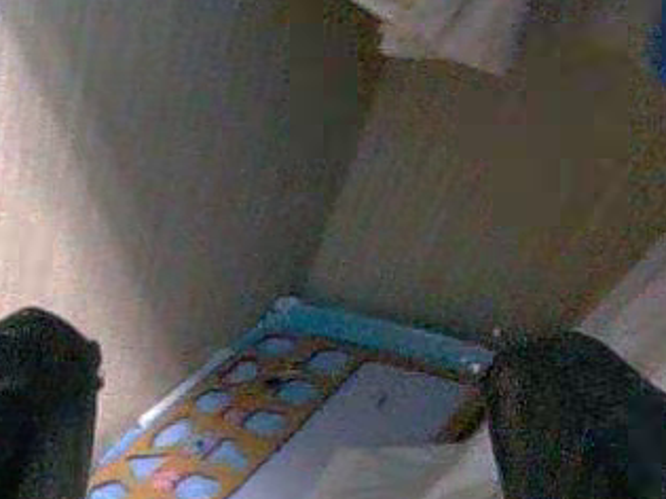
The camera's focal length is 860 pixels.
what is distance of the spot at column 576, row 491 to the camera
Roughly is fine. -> roughly 79 millimeters
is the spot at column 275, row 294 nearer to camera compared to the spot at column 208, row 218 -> no
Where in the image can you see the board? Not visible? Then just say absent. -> column 178, row 487
